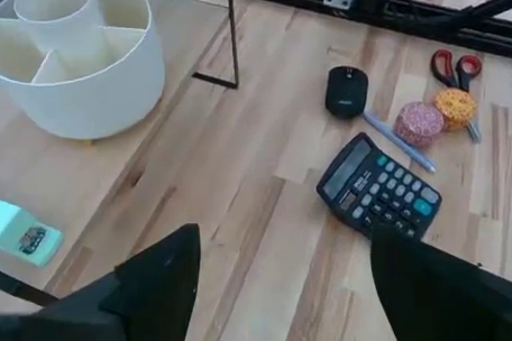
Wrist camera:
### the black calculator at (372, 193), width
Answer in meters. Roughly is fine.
About 0.15 meters.

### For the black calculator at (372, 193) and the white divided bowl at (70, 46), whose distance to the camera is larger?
The black calculator.

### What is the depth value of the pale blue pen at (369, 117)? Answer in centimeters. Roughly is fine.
About 57 centimeters.

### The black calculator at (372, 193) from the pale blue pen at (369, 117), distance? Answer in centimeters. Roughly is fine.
About 16 centimeters.

